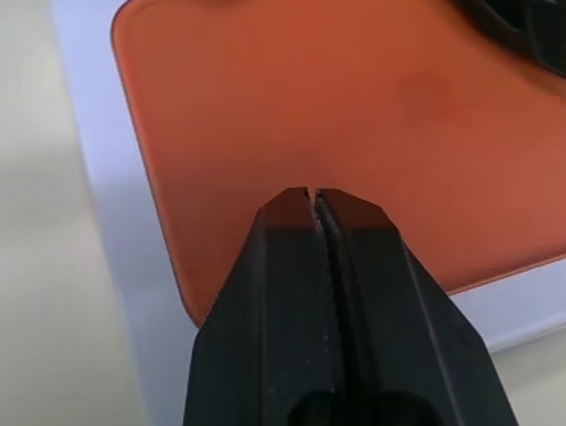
please estimate depth for the white box near 107,200
[mm]
106 mm
what depth is pixel 379,150 at
[mm]
116 mm
Looking at this photo, what's the depth of pixel 322,5? [mm]
128 mm
Need depth of pixel 368,122 from the camera. [mm]
118 mm
What distance separates pixel 200,37 from the camera? [mm]
117 mm
Camera distance of pixel 385,77? [mm]
124 mm
If I'm looking through this camera, how far away is pixel 446,107? [mm]
124 mm
What is the distance between the camera and pixel 536,89? [mm]
134 mm
